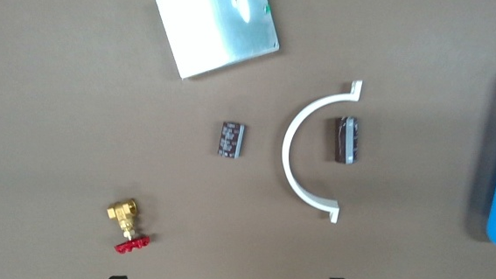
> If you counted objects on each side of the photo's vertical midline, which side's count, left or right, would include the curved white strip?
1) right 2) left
1
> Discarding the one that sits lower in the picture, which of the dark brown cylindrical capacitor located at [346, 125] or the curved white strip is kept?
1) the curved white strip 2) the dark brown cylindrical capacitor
2
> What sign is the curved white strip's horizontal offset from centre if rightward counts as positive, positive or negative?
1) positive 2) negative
1
